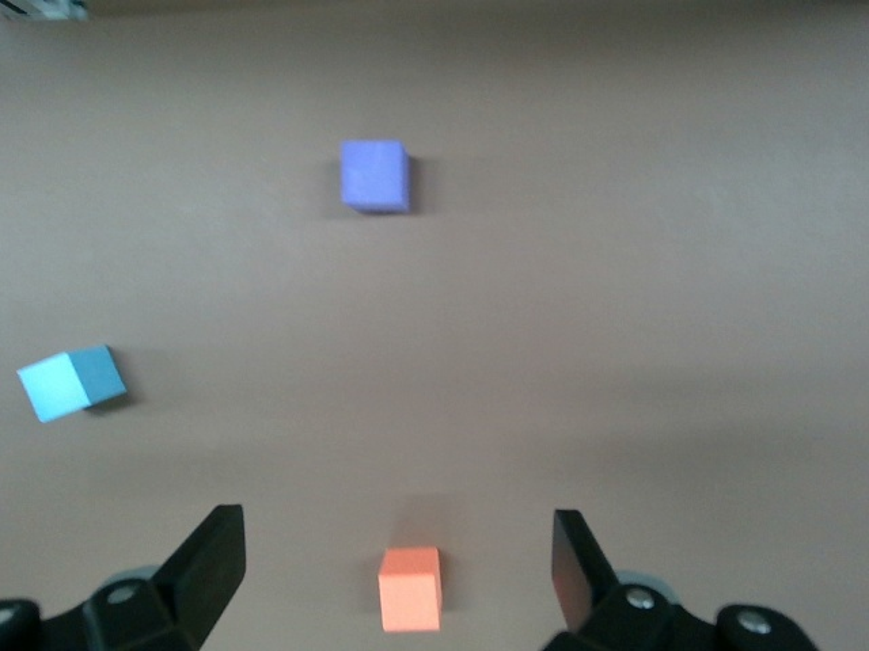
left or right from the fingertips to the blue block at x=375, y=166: Left.
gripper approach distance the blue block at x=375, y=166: 373 millimeters.
